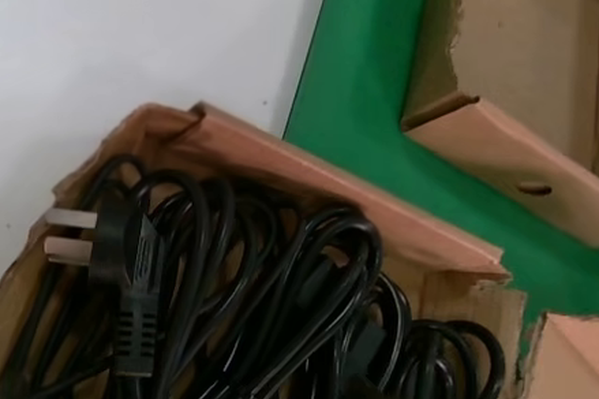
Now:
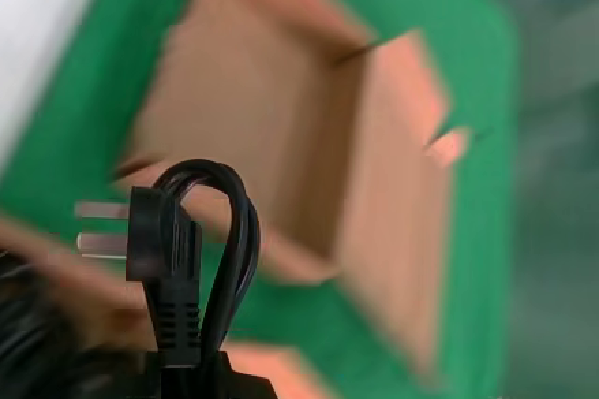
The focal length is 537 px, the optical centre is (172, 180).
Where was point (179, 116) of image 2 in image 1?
[457, 58]
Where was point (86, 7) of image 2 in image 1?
out of view
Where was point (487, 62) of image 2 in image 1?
out of view
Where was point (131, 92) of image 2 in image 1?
[406, 33]
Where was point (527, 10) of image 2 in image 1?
out of view
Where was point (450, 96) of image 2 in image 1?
out of view
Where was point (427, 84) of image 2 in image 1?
out of view
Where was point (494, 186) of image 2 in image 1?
out of view
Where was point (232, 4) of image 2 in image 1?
out of view
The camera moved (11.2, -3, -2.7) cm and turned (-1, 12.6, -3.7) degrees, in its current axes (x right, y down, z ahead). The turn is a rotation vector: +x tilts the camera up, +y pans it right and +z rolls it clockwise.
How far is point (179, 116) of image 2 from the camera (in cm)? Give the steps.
In image 1: (457, 58)
Lens distortion: small
Corrected for the turn = (457, 58) rotated by (1, -12.6, 3.7) degrees = (327, 72)
Parallax in x = 327 - 179 = 148 px
Pixels from centre = 327 - 172 = 155 px
Depth = (focal length · move right - pixels from centre · move ahead) / parallax = (537 · 11.2 - 155 · (-2.7)) / 148 = (6014.4 - (-418.5)) / 148 = 6432.9 / 148 = 43.5 cm
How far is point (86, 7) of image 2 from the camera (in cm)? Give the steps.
In image 1: out of view, so can't triangulate
Depth ≈ 40.6 cm
